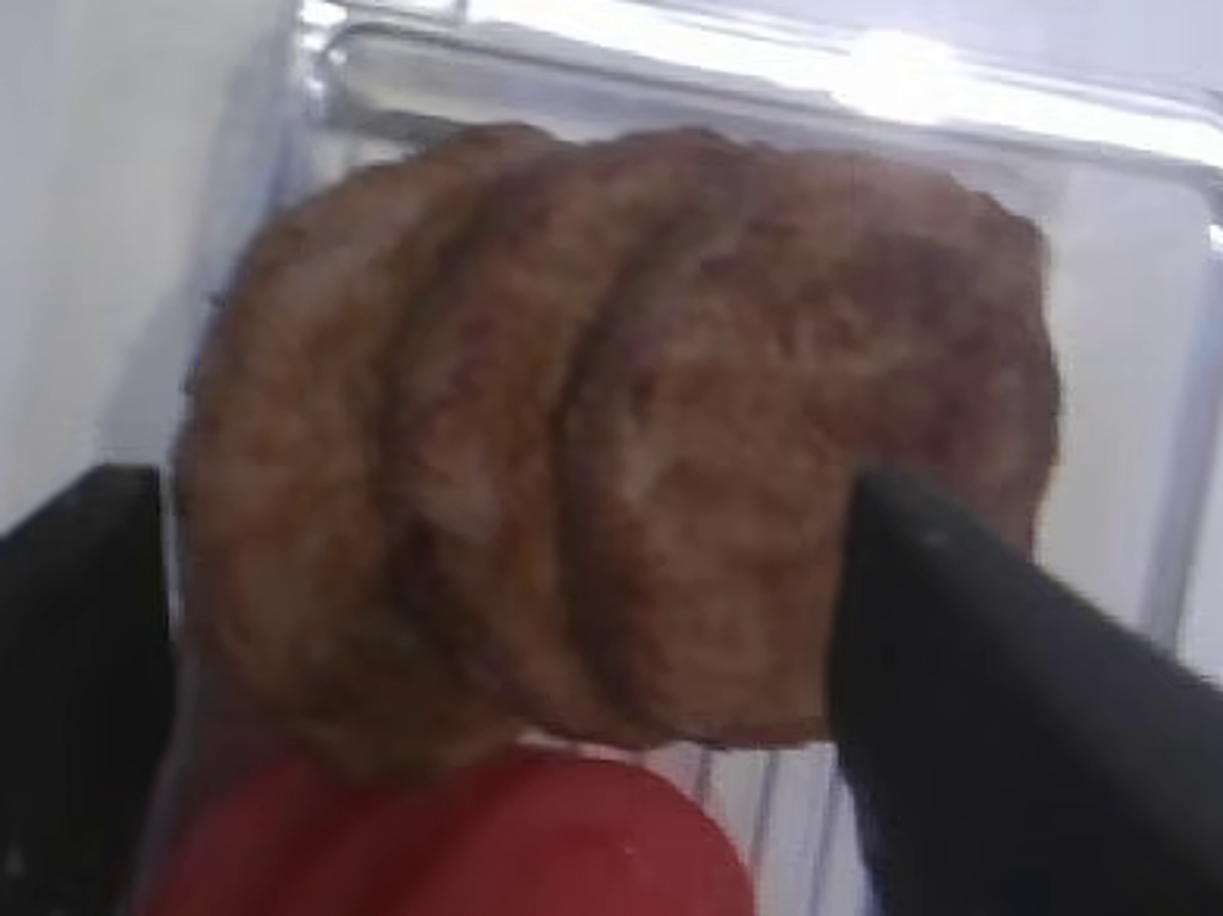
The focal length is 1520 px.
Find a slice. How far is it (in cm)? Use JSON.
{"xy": [489, 345], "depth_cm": 19.4}
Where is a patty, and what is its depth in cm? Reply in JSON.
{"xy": [846, 317], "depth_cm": 21.4}
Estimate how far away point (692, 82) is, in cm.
20.9
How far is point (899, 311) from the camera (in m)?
0.221
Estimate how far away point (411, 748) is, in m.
0.206
